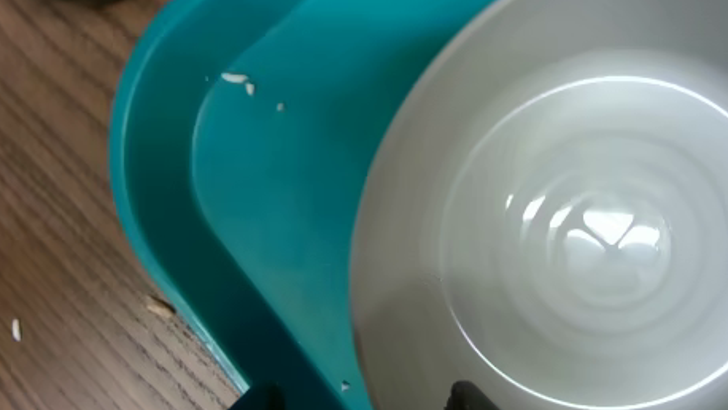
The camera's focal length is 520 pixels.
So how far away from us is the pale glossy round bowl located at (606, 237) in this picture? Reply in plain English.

The distance between the lens and the pale glossy round bowl located at (606, 237) is 12.9 cm.

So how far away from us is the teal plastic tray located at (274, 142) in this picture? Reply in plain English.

The distance between the lens and the teal plastic tray located at (274, 142) is 13.8 cm.

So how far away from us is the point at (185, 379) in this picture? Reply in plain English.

The distance between the lens and the point at (185, 379) is 14.9 cm.

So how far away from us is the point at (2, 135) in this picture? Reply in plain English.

The distance between the lens and the point at (2, 135) is 14.7 cm.

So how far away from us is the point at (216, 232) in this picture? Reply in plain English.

The distance between the lens and the point at (216, 232) is 14.2 cm.

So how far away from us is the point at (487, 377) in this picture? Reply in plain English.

The distance between the lens and the point at (487, 377) is 12.9 cm.

